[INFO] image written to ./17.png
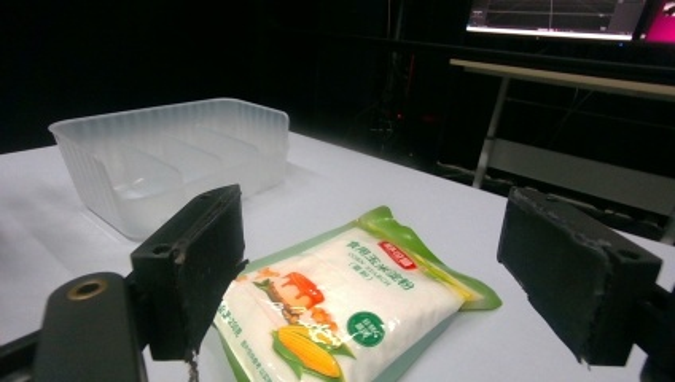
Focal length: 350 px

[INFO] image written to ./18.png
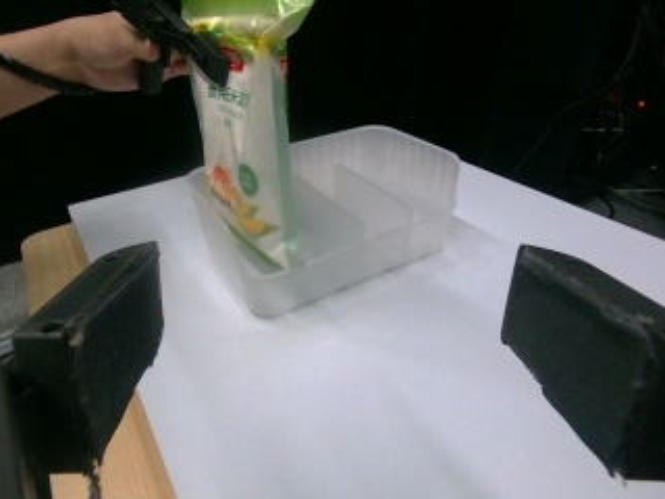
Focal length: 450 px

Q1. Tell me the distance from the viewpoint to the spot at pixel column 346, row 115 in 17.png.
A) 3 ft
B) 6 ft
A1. B

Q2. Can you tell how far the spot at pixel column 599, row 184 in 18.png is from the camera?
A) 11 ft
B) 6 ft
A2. B

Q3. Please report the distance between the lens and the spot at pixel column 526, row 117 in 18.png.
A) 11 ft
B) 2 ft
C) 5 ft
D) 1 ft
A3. C

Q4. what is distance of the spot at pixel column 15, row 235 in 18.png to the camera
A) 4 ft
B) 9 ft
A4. A

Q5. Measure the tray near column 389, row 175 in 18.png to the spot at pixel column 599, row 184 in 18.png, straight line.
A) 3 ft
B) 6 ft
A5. B

